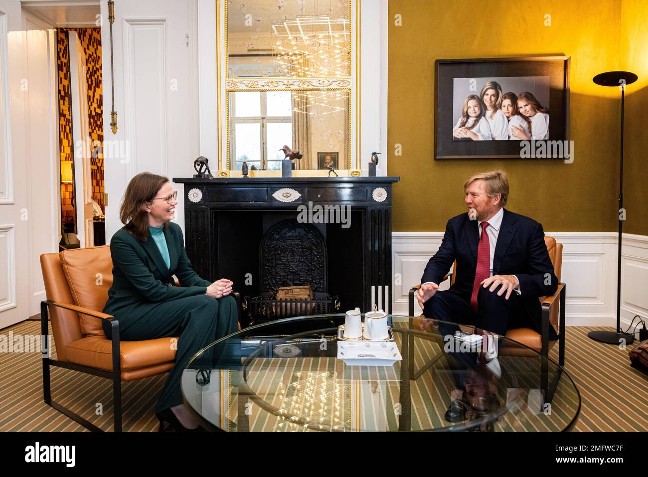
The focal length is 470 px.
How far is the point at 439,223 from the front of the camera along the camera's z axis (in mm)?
4078

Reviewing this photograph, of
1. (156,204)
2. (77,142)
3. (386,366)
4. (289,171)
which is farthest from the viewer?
(77,142)

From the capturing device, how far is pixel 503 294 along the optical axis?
2.46m

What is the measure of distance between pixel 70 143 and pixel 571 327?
600 cm

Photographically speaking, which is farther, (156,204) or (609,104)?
(609,104)

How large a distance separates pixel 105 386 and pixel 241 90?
8.08 ft

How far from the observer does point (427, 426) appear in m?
1.35

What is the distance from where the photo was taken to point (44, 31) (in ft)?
14.8

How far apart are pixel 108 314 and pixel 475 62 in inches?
133

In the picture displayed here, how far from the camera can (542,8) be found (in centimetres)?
393

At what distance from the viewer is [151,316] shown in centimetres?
236

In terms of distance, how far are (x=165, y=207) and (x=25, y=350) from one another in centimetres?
201

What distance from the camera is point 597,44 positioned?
155 inches

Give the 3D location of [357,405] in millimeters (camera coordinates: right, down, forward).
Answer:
(105, 531, 1489)

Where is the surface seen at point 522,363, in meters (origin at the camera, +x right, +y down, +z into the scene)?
(0.77, 0.48, 1.81)

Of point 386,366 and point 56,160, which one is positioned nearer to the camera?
point 386,366

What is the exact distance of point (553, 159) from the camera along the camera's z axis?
157 inches

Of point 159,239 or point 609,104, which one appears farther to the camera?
point 609,104

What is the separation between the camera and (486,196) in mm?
2732

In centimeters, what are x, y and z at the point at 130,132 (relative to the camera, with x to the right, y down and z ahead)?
(-171, -94, 416)

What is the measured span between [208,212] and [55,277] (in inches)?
50.5

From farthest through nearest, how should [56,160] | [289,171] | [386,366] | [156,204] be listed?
[56,160] > [289,171] > [156,204] > [386,366]

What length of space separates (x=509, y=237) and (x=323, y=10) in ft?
8.11
